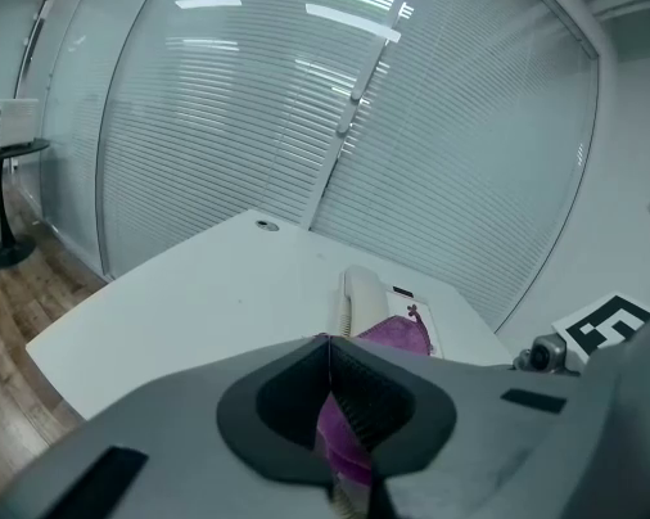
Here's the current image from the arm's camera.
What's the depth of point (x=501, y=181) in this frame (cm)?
52.0

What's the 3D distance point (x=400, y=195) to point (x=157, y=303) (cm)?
65.5

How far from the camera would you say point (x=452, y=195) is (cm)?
56.7

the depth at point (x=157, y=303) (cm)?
19.9

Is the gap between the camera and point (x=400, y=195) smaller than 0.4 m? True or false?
False.

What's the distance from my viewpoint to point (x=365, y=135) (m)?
0.514

